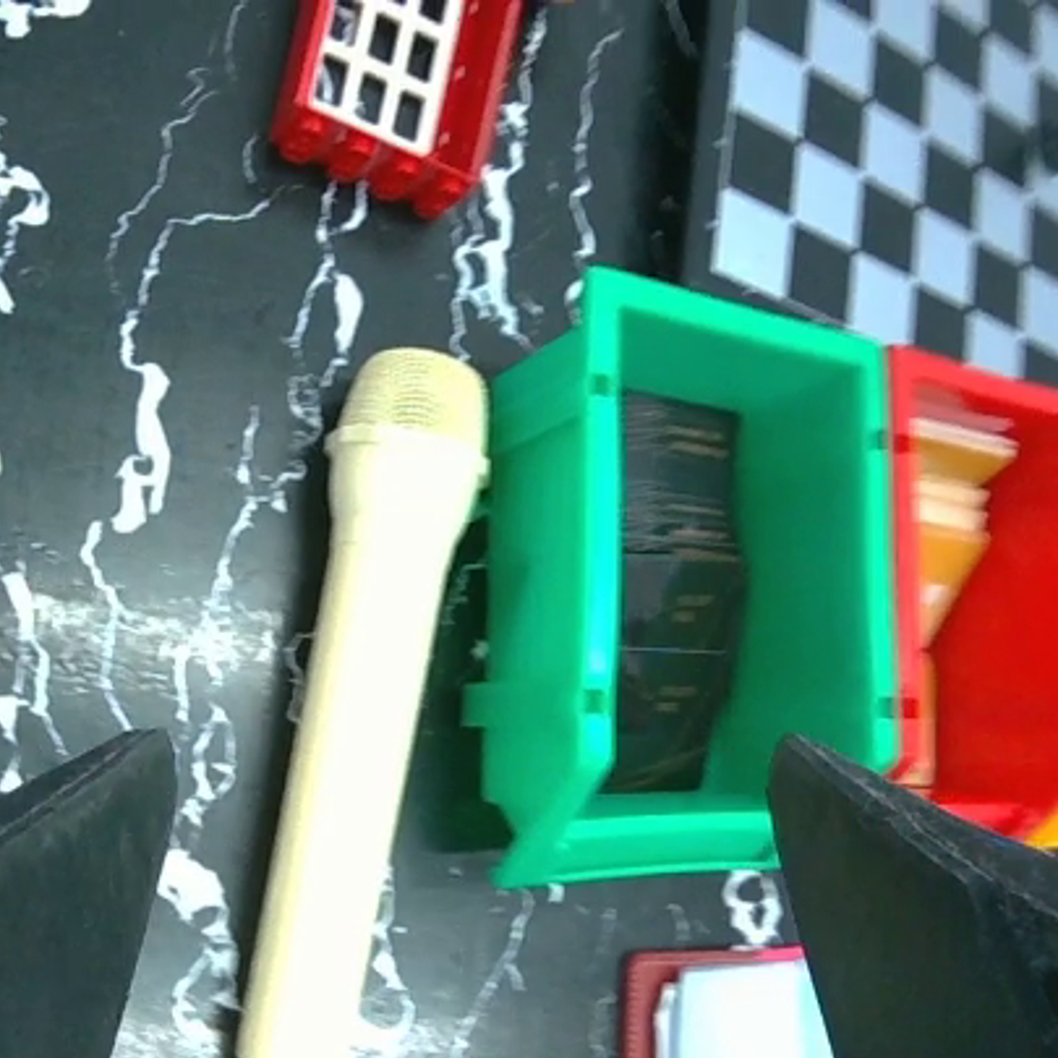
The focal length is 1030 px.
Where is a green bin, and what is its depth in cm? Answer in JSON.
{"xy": [800, 385], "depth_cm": 35.4}
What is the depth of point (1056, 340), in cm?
48.4
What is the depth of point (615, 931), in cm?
36.7
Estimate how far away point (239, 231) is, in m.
0.325
